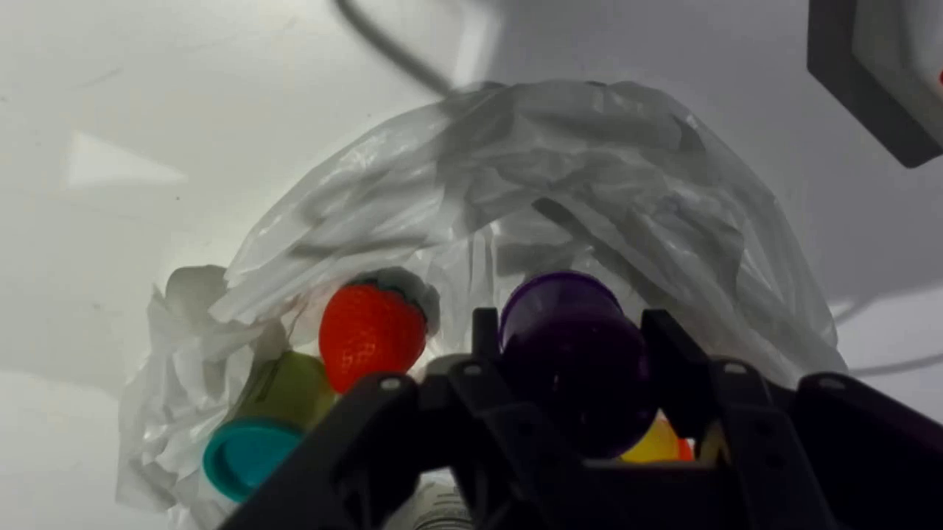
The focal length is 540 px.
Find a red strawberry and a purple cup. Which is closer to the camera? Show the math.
Red strawberry: pixel (371, 336), depth ~ 21.7 cm
Purple cup: pixel (575, 354), depth ~ 14.5 cm
Depths: 14.5 < 21.7
Answer: purple cup
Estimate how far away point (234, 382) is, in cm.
22.2
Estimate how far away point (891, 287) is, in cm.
25.0
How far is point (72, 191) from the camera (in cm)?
22.7
